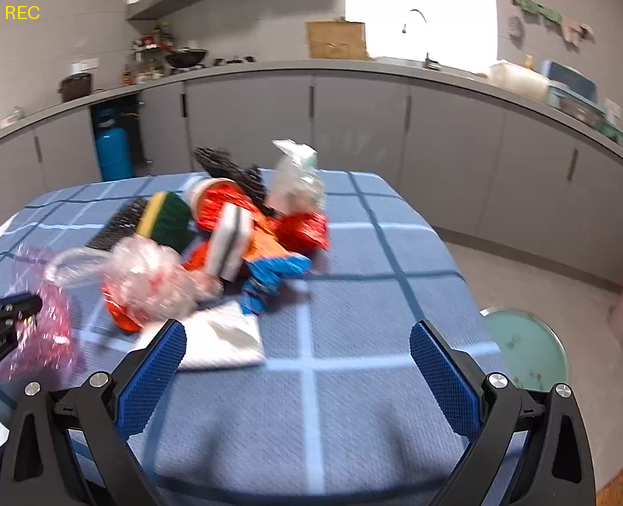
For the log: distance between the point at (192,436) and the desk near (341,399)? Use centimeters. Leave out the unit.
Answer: 10.5
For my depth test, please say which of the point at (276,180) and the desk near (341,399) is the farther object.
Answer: point at (276,180)
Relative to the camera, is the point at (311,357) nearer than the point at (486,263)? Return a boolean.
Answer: True
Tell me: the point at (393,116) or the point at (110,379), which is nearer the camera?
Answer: point at (110,379)
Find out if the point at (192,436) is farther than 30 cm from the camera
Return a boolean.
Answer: False
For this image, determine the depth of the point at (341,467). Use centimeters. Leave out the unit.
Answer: 13.2
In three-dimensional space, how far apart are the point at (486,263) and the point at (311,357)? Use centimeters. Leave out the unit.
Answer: 124.2
